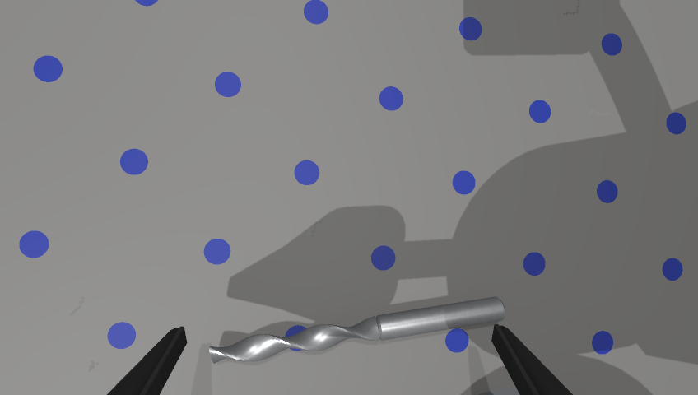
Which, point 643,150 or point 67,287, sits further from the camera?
point 643,150

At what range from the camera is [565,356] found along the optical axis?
133 millimetres

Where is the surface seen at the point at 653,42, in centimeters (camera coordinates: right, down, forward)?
(11.2, -5.7, 14.1)

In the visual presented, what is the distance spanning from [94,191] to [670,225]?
0.20 m

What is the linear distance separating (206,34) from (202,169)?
0.04 metres

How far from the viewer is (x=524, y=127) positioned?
13.4cm

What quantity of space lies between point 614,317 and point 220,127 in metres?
0.15

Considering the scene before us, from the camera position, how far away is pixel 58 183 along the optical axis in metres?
0.12

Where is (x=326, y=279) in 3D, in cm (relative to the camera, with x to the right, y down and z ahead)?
(-0.7, 2.7, 12.5)

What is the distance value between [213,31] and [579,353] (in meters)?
0.17

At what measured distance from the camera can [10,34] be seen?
11.6 centimetres

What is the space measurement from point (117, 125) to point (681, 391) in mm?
215

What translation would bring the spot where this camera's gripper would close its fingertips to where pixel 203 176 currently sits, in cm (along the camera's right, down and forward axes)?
(-4.4, -4.3, 1.9)

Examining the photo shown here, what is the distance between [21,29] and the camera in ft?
0.38

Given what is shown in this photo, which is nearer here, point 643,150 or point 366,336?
point 366,336

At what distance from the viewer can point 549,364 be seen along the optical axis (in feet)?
0.43

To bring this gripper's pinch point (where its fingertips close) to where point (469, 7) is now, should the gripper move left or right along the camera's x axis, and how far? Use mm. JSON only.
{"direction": "right", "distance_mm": 44}

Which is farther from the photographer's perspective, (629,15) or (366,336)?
(629,15)

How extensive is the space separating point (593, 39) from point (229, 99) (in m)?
0.13

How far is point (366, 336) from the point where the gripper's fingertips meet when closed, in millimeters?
19

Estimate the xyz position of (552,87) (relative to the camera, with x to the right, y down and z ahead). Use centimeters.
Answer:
(7.2, -3.9, 13.6)

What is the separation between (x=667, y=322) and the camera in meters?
0.14

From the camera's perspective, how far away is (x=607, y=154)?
0.450 ft

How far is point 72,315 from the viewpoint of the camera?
0.12 meters
